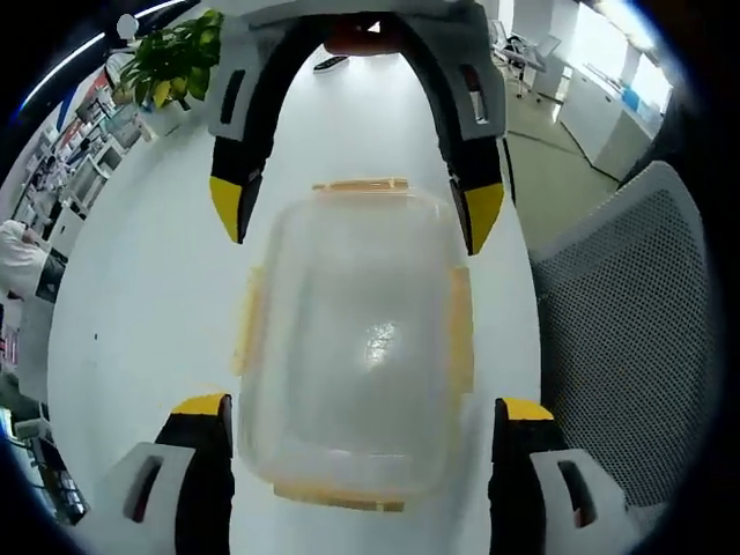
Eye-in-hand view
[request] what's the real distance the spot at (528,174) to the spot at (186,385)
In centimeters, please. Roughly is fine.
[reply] 195 cm.
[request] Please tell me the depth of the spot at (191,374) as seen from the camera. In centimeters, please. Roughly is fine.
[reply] 18 cm.
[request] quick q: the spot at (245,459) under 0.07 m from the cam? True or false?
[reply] False.
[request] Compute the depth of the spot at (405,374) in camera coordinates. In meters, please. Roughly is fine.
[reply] 0.17 m.
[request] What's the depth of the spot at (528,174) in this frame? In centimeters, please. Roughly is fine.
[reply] 131 cm.
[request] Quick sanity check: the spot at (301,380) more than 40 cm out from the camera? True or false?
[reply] False.
